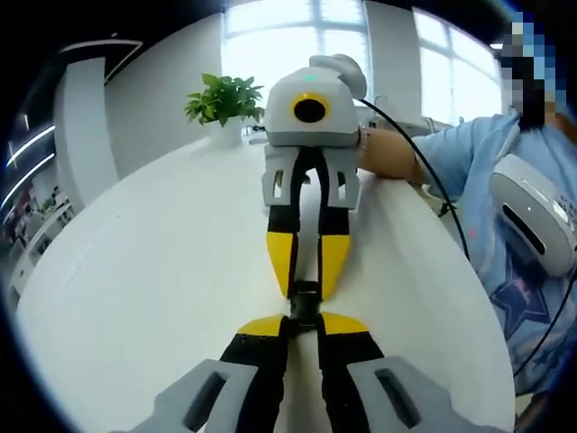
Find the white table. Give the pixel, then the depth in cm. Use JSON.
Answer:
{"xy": [153, 271], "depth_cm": 16.0}

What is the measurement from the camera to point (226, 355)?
6.2 cm

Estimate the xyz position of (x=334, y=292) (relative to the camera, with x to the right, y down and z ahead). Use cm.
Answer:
(2.8, 5.1, 14.0)

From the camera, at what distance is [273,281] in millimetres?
152

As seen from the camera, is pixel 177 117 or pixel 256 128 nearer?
pixel 256 128

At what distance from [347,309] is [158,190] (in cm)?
46.9

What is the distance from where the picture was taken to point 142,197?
35.0 cm

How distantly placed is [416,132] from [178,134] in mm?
2846

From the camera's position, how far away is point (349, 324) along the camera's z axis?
0.087 meters

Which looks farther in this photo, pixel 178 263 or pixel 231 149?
pixel 231 149

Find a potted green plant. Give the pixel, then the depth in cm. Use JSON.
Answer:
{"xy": [225, 99], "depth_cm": 62.3}

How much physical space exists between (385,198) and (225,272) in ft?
0.767

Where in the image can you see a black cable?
(425, 161)

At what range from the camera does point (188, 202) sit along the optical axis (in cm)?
28.9

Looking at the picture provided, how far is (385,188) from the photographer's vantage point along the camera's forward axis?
0.290 metres

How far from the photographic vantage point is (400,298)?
0.128m

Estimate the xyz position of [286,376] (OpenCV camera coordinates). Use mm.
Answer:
(-7, 89, 88)

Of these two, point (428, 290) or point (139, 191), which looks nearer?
point (428, 290)

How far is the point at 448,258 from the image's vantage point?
0.153m

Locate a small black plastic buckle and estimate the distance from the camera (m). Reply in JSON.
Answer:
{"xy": [304, 305], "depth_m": 0.123}

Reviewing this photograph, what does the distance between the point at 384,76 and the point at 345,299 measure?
2.468m
